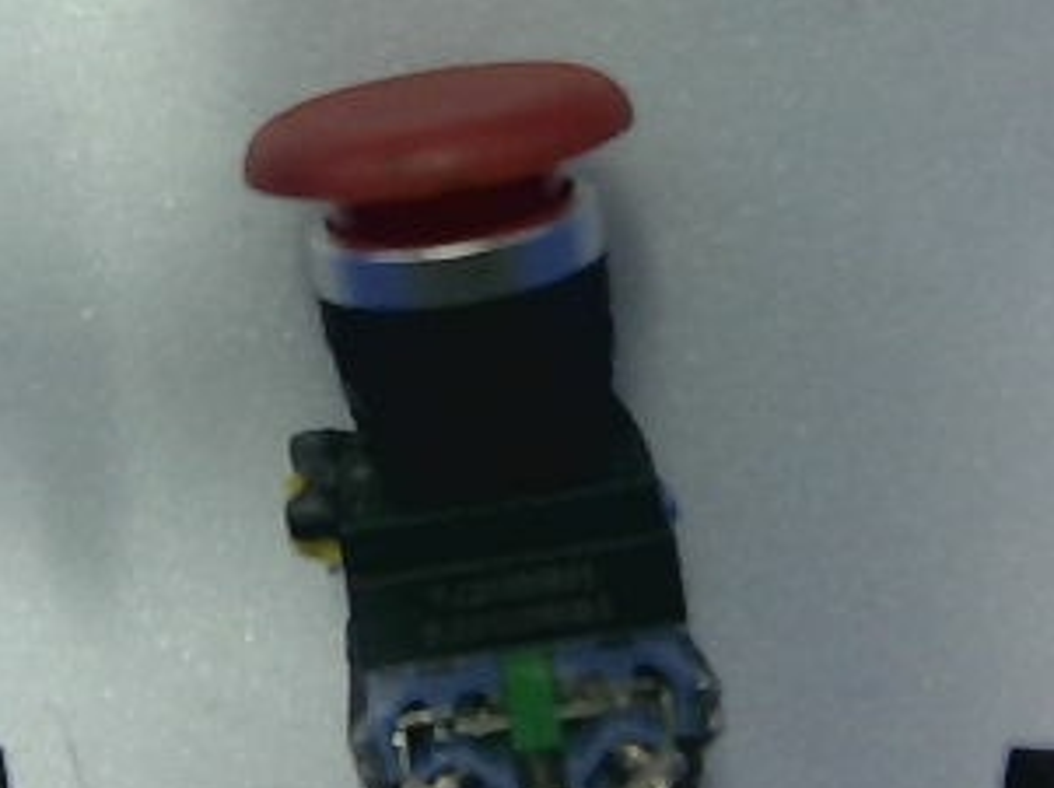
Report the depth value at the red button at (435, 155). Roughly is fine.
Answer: roughly 16 cm
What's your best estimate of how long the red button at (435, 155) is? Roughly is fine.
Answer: roughly 4 cm
